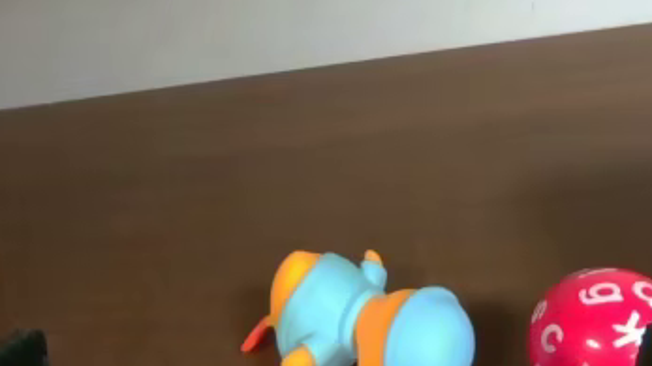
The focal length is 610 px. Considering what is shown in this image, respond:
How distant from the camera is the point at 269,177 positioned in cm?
46.3

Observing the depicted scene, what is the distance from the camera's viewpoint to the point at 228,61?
2.048 ft

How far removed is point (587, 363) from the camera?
0.756 ft

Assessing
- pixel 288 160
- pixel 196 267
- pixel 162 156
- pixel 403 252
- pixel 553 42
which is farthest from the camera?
pixel 553 42

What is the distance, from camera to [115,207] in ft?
1.533

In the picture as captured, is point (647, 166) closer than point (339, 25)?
Yes

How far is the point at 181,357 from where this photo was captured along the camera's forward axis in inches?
13.04

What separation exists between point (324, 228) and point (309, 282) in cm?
10.5

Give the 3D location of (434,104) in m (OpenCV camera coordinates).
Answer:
(0.092, -0.067, 0.510)

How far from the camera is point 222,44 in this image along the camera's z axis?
0.615 metres

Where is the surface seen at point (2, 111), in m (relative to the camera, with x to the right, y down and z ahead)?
(-0.350, -0.078, 0.671)

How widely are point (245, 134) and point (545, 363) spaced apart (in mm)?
339

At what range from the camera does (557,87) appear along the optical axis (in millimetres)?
498

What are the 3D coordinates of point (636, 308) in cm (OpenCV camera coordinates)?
(12.0, 4.9, 23.4)

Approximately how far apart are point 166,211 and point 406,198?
0.572 feet

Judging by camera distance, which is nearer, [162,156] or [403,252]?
[403,252]

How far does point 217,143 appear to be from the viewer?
52.1 centimetres

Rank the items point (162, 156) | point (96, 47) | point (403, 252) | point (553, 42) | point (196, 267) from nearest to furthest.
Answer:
1. point (403, 252)
2. point (196, 267)
3. point (162, 156)
4. point (553, 42)
5. point (96, 47)

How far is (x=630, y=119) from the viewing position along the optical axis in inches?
17.24

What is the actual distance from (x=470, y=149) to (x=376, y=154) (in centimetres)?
7.0

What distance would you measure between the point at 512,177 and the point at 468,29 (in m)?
0.237

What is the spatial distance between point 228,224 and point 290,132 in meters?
0.121
